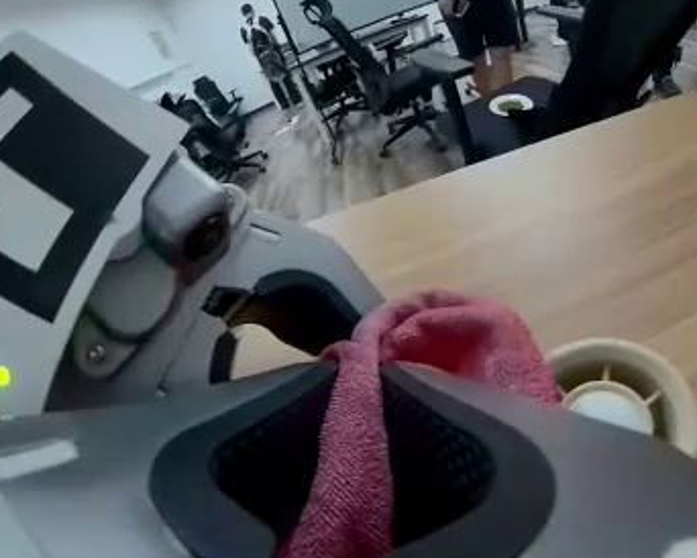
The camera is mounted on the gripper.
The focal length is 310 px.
How far away does point (96,371) sit from the point where this was shot? Use a full sentence.
Answer: Along the camera's viewing axis, point (96,371) is 3.0 inches out.
Okay, how far behind point (178,163) does point (622,25) sit? Use a full sentence.
Answer: The extra depth of point (622,25) over point (178,163) is 8.1 inches.
Pick the farther one: point (296,117) or point (304,176). Use a full sentence.
Answer: Of point (296,117) and point (304,176), the more remote from the camera is point (296,117).
Find the depth of point (219,208). Use a full sentence.
Answer: The depth of point (219,208) is 3.4 inches.
What depth would a depth sensor at the camera report for point (327,115)? Use a full sentence.
Answer: From the look of it, point (327,115) is 119.7 inches from the camera.
